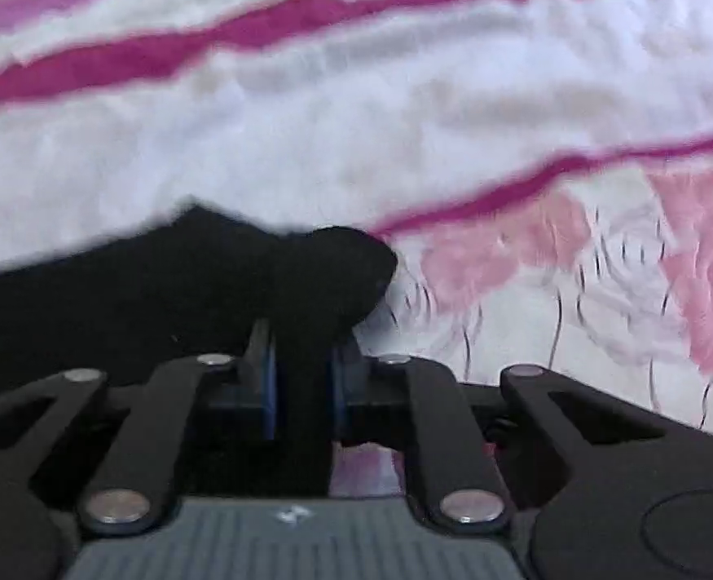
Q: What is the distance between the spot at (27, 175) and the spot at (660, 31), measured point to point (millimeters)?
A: My estimate is 374 millimeters.
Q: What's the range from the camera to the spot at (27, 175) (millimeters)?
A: 288 millimeters, roughly.
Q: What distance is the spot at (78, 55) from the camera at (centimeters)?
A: It's about 46.7 centimeters away.
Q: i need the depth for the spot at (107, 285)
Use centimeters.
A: Maybe 20.3 centimeters.
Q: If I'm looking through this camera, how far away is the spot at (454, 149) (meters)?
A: About 0.248 meters.
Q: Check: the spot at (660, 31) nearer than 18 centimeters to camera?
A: No
